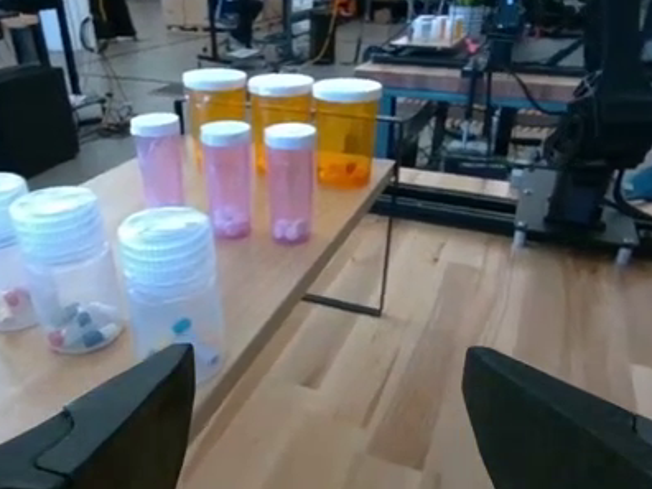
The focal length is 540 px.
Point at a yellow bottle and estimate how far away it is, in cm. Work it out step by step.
Position in the image: (344, 94)
Opposite edges: (347, 78), (347, 186)
Size in pixels = 186 - 78 = 108 px
Actual size ≈ 7.1 cm
Distance from the camera = focal length × actual size / size in pixels = 540 × 7.1 / 108 = 35.5 cm
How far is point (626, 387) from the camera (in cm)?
40.4
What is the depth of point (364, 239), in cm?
62.4
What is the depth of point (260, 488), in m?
0.331
